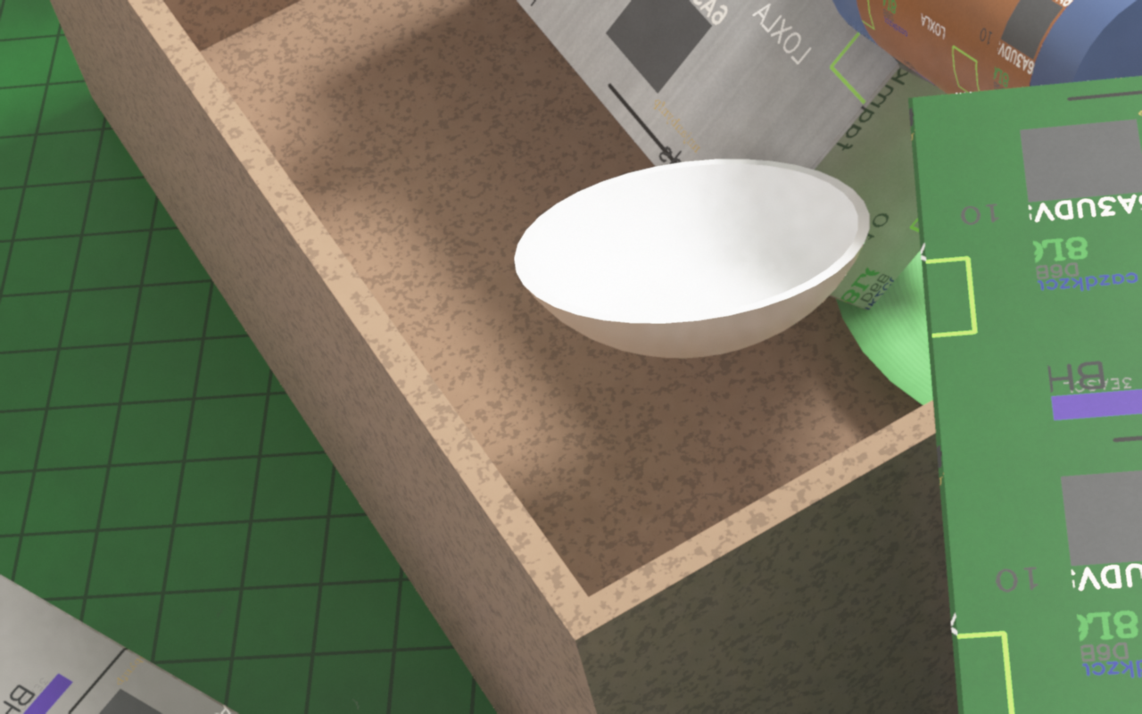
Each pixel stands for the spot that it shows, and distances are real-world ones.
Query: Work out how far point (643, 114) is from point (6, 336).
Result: As the crow flies, point (643, 114) to point (6, 336) is 234mm.
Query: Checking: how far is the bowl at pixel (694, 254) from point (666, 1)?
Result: Straight-line distance, the bowl at pixel (694, 254) to point (666, 1): 85mm.
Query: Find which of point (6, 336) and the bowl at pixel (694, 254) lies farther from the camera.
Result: Comparing the bowl at pixel (694, 254) and point (6, 336), the more distant object is point (6, 336).
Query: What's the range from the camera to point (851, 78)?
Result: From the viewpoint of this photo, point (851, 78) is 716mm away.
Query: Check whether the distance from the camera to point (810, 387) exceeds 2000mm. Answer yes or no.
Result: no
